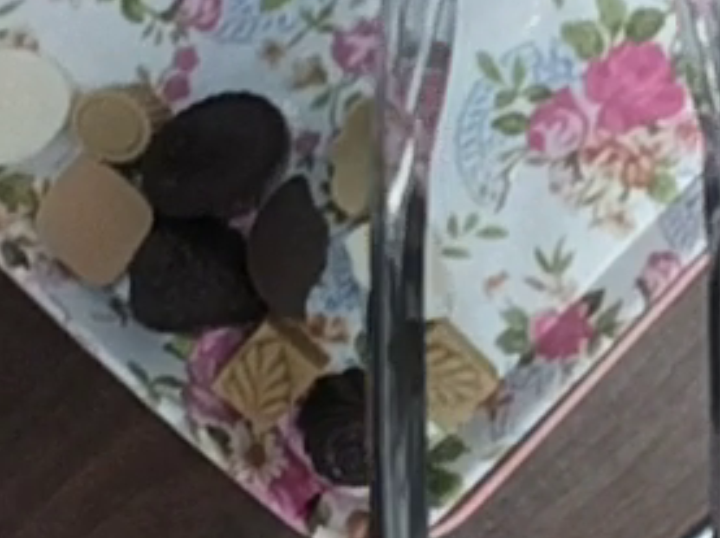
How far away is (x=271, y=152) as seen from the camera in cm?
19.5

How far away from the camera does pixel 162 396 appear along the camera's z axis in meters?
0.209

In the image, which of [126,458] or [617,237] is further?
[126,458]

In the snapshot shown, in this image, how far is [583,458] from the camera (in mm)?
225

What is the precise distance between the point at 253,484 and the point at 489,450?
5.9 centimetres

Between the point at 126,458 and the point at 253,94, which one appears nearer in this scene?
the point at 253,94

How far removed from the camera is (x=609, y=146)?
0.208 meters

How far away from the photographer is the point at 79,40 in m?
0.212

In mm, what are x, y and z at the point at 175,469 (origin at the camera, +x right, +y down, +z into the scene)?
(-51, 53, 232)

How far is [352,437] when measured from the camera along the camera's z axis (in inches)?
8.04

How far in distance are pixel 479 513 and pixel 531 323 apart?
0.055 m

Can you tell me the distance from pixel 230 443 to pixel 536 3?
130 mm

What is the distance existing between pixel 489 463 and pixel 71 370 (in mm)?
114

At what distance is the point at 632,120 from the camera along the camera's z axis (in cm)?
20.7

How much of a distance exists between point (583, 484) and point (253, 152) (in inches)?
4.83

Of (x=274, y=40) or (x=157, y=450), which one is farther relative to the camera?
(x=157, y=450)

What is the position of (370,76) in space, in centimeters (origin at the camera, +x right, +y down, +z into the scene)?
(0.2, -4.6, 20.8)

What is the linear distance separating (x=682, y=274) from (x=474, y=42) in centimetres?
7.6

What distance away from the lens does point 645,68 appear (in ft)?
0.673

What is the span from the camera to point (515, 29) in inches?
8.08

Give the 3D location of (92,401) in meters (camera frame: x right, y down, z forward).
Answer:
(-0.074, 0.035, 0.230)
